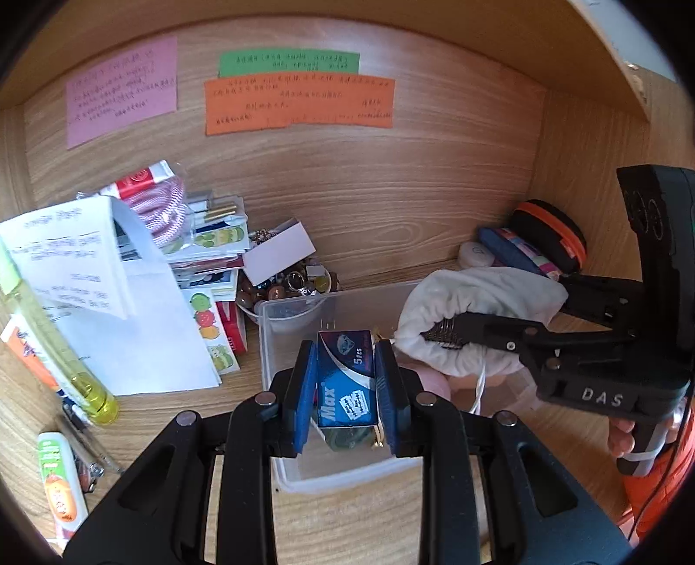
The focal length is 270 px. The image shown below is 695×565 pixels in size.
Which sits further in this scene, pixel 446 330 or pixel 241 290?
pixel 241 290

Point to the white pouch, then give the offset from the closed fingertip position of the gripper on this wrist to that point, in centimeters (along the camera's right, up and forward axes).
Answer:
[487,296], offset (7.9, 2.7, 0.6)

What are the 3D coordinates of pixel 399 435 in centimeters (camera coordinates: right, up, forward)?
(1.6, -4.6, 7.0)

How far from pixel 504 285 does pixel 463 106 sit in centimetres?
28.7

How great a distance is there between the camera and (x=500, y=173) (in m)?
0.368

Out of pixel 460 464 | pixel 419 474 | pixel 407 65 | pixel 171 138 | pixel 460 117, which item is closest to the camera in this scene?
pixel 460 464

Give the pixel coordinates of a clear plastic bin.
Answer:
(278, 461)

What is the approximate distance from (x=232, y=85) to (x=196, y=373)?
11.19 inches

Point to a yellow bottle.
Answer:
(61, 348)

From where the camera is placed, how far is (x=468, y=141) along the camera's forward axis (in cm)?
31.8

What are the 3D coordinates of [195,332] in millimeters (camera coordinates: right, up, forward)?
(-129, -43, 197)

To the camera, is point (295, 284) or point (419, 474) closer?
point (419, 474)

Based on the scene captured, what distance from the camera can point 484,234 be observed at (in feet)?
1.326

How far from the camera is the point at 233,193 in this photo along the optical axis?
262mm

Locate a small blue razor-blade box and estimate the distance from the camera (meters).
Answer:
(345, 383), 0.111 meters

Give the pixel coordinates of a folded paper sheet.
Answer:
[109,304]

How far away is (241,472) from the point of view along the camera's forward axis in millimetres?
48

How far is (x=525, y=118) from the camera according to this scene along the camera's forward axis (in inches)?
12.32

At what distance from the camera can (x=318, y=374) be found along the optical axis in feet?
0.371

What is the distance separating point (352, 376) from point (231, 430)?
62 mm

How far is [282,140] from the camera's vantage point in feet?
0.813

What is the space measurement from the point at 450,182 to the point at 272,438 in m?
0.383
